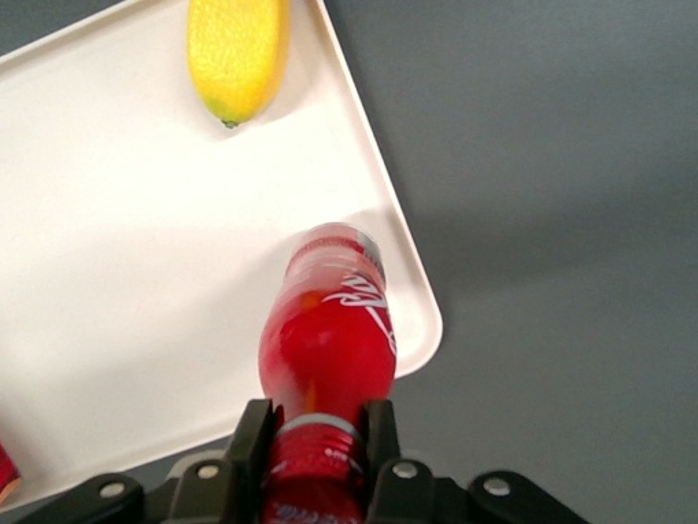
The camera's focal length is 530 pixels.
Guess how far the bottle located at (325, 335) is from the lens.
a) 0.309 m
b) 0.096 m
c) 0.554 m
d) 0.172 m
d
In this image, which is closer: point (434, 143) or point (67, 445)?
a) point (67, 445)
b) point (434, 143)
b
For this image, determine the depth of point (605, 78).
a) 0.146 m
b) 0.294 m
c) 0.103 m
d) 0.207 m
b
